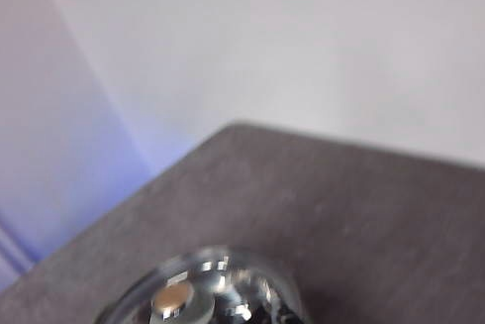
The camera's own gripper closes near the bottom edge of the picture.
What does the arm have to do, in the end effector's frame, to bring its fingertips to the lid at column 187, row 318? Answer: left: 8.4 centimeters, down: 16.8 centimeters, forward: 25.8 centimeters
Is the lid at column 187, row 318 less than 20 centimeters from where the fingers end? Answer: no
